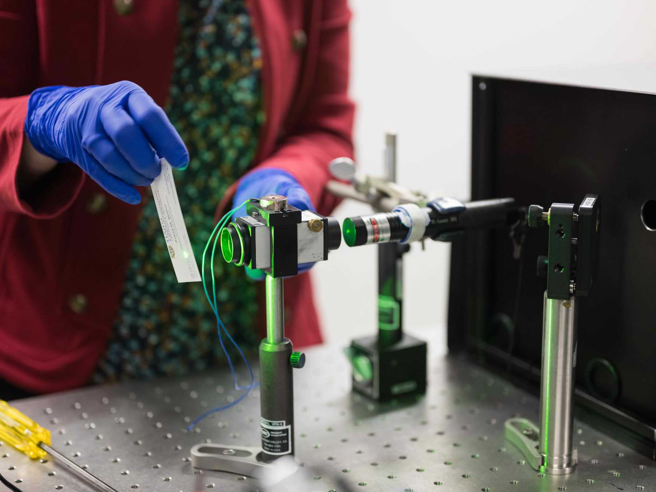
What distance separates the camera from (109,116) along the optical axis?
79 cm

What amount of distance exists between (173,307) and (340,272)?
1257 mm

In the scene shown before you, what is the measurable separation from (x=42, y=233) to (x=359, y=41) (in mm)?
1444

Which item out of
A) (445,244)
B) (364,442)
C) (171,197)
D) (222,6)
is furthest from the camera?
(445,244)

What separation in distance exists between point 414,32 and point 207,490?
1800 mm

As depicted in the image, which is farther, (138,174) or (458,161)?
(458,161)

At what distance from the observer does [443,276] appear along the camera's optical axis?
8.75 ft

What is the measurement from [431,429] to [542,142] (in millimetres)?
419

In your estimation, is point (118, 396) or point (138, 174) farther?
point (118, 396)

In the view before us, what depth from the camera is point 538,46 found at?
2097mm

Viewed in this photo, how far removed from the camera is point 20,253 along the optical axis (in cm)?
115

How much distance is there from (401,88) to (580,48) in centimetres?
60

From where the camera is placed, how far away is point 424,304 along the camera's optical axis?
264 centimetres

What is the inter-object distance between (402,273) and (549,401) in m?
0.29

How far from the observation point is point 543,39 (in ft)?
6.79

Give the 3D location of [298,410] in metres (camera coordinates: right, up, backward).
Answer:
(-0.04, -0.23, -1.04)

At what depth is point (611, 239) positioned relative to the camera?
949mm

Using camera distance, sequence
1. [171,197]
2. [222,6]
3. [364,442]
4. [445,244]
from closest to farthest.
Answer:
1. [171,197]
2. [364,442]
3. [222,6]
4. [445,244]

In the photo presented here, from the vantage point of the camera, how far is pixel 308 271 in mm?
1324

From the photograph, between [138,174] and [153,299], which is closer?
[138,174]

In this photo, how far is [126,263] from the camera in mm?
1182

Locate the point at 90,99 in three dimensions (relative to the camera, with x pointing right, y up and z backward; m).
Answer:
(-0.26, 0.16, -0.83)

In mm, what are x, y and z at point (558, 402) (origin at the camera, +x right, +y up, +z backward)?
(259, -176, -854)
